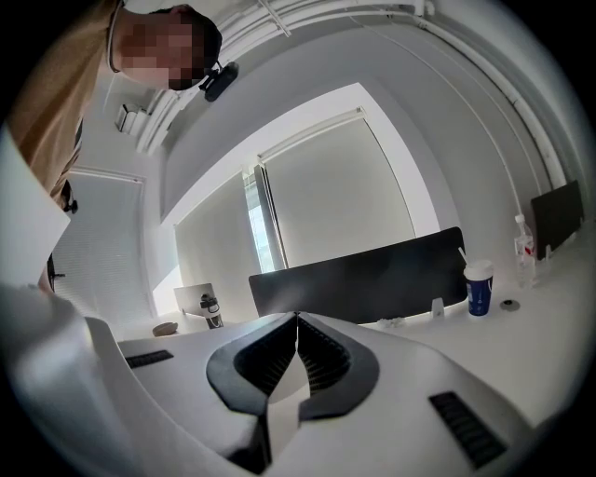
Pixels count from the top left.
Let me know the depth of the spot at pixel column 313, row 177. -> 0.74 m
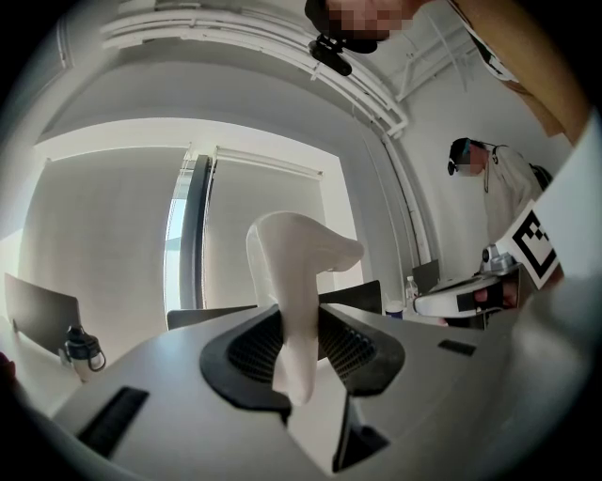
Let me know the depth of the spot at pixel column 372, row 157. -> 1.19 m
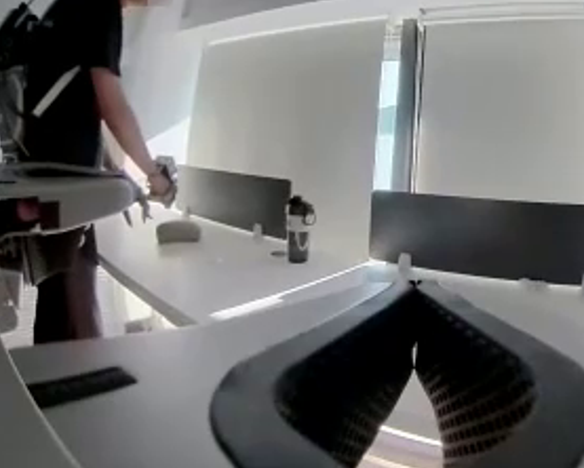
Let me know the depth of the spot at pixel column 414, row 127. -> 1.15 m
